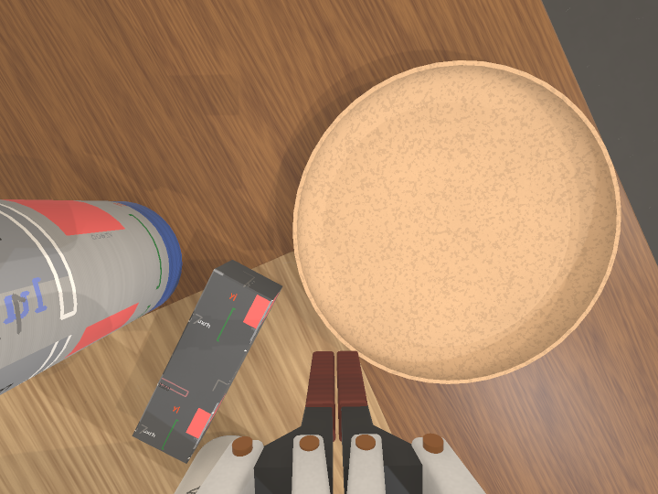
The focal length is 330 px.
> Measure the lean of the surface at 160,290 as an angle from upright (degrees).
roughly 1 degree
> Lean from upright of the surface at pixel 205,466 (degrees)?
roughly 0 degrees
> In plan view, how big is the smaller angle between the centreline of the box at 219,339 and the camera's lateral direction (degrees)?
roughly 62 degrees
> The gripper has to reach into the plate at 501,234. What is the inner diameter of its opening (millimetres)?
roughly 161 mm
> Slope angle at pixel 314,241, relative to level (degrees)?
roughly 29 degrees
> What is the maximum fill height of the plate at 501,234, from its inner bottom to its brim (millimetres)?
roughly 14 mm
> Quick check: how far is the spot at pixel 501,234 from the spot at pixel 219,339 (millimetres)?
roughly 161 mm
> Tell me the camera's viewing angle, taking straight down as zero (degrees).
roughly 8 degrees
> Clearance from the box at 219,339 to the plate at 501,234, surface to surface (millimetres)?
roughly 15 mm
